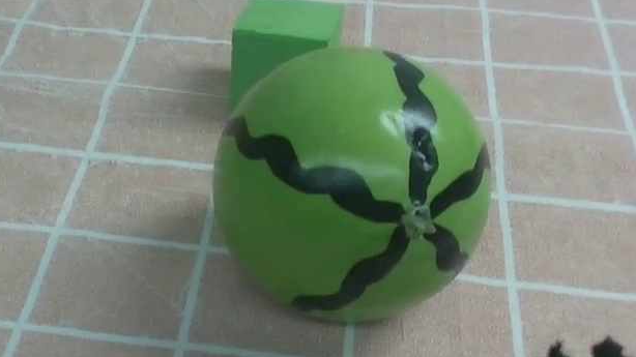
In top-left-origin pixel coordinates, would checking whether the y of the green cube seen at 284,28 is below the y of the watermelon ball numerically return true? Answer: yes
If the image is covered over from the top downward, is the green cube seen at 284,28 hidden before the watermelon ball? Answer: yes
